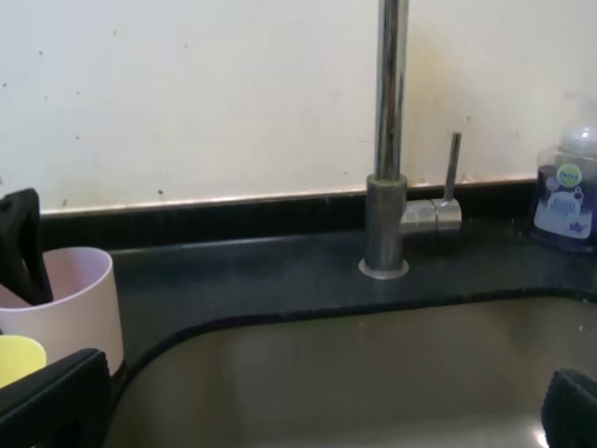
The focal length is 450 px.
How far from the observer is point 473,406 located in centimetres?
28.5

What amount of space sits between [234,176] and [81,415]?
0.39 metres

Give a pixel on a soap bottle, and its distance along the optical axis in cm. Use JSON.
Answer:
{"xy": [575, 188], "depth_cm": 36.4}

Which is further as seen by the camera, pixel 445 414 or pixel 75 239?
pixel 75 239

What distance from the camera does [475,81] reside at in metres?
0.42

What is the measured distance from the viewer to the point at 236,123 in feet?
1.46

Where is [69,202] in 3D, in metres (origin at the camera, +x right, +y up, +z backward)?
(-0.238, 0.023, -0.481)

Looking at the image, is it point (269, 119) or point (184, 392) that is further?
point (269, 119)

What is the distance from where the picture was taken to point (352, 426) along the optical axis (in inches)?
11.14

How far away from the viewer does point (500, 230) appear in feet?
1.34

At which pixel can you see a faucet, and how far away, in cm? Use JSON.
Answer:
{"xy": [390, 140], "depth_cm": 34.3}

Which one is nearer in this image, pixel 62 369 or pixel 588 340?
pixel 62 369

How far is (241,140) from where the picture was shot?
1.483ft

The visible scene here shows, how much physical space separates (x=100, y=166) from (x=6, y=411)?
430 mm

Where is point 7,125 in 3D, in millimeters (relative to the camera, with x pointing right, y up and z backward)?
(-281, 96, -450)

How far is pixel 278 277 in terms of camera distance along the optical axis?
14.94 inches

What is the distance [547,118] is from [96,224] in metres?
0.46

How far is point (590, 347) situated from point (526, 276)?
7.0 cm

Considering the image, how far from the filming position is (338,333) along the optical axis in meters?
0.32
